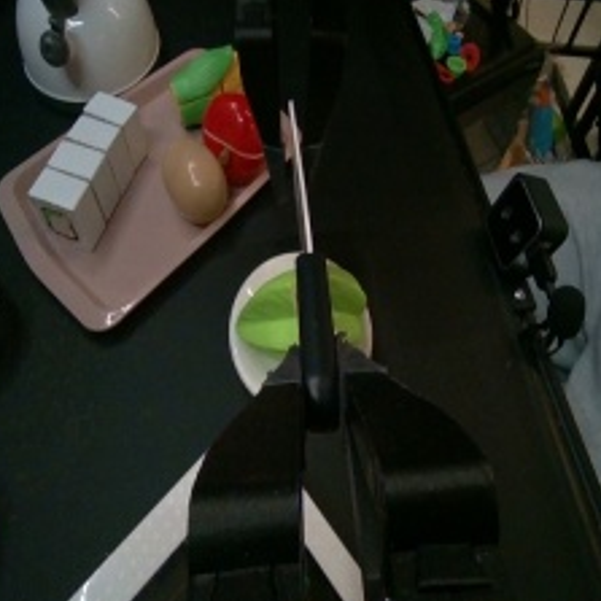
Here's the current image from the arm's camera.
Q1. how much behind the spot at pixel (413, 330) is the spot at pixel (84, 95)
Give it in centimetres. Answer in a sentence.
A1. Along the viewing axis, the spot at pixel (84, 95) lies beyond the spot at pixel (413, 330) by 7.3 cm.

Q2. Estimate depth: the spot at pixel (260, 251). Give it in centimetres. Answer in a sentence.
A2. The camera is separated from the spot at pixel (260, 251) by 33.4 cm.

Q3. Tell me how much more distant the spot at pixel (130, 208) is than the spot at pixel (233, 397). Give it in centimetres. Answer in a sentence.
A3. Along the viewing axis, the spot at pixel (130, 208) lies beyond the spot at pixel (233, 397) by 6.1 cm.

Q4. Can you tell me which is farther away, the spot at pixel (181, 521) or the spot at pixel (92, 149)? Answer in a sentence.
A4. Between the spot at pixel (181, 521) and the spot at pixel (92, 149), the one lying at greater depth is the spot at pixel (92, 149).

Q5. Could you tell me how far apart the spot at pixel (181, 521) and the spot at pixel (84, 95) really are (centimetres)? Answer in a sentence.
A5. The spot at pixel (181, 521) and the spot at pixel (84, 95) are 31.1 cm apart.

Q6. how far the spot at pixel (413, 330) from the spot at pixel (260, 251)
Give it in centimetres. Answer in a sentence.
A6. The spot at pixel (413, 330) and the spot at pixel (260, 251) are 12.6 cm apart.

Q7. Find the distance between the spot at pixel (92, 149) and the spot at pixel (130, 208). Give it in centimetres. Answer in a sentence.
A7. The distance from the spot at pixel (92, 149) to the spot at pixel (130, 208) is 4.3 cm.

